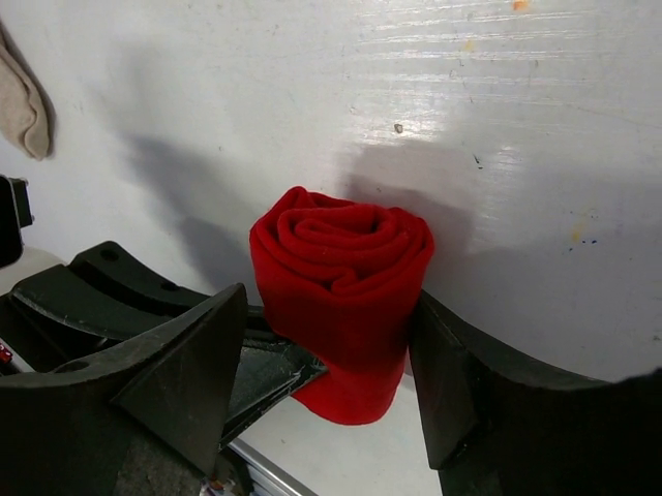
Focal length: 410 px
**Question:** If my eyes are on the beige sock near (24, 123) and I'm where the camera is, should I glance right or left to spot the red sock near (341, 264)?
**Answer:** right

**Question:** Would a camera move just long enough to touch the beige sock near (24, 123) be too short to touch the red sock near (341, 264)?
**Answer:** no

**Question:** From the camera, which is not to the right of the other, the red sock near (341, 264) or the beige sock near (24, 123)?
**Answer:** the beige sock

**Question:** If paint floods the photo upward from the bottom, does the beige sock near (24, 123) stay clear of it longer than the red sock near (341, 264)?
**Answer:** yes

